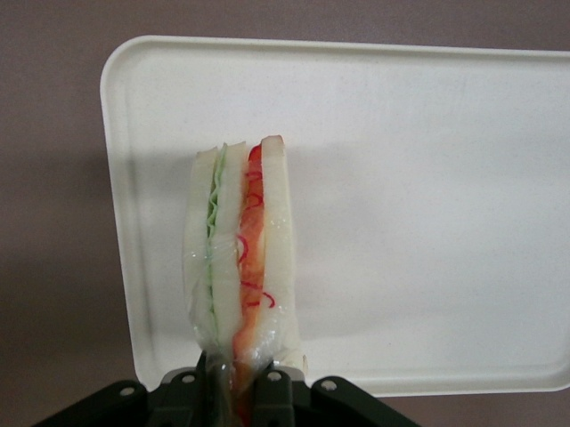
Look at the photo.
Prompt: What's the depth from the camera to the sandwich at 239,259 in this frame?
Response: 5.4 in

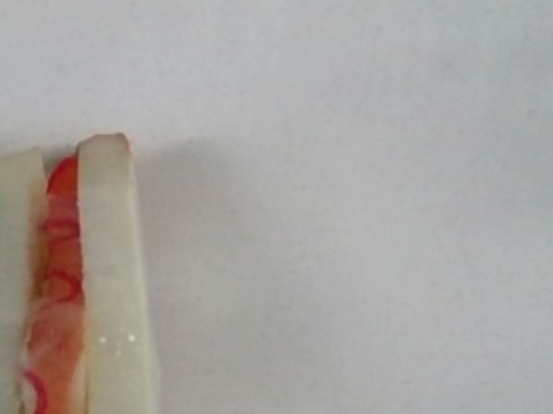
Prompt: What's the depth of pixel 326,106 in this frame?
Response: 8.4 in

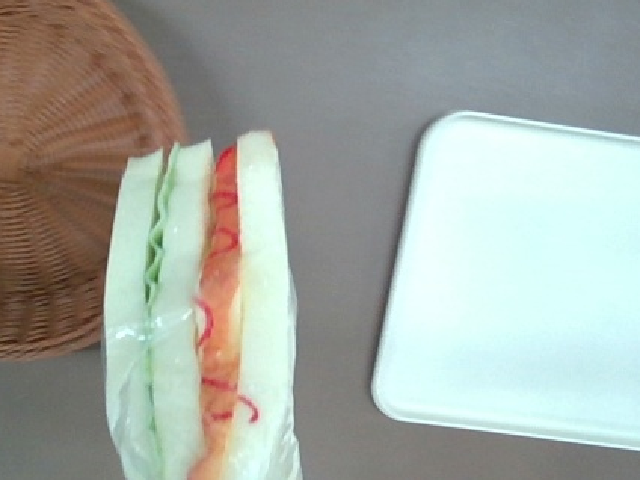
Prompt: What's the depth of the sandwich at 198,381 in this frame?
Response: 5.2 in

